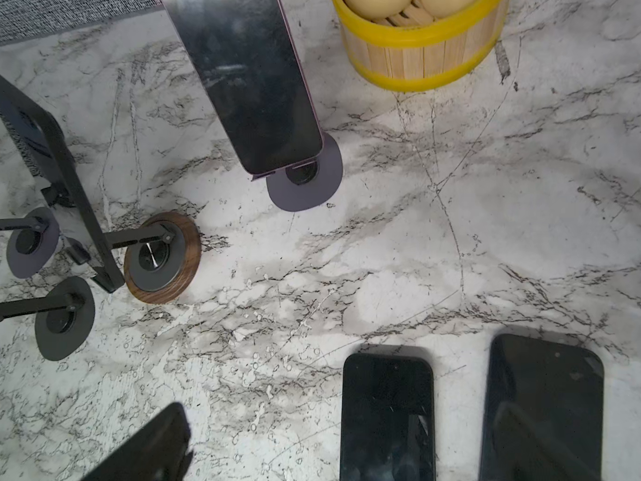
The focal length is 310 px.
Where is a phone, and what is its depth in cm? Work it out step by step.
Pixel: (388, 479)
Edge pixels: (340, 444), (434, 444)
Apparent span = 434 − 340 = 94 px
Actual span ≈ 7.2 cm
Depth = focal length × actual span / apparent span = 310 × 7.2 / 94 = 23.7 cm
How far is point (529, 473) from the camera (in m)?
0.08
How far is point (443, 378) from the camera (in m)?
0.25
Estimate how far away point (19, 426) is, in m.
0.34
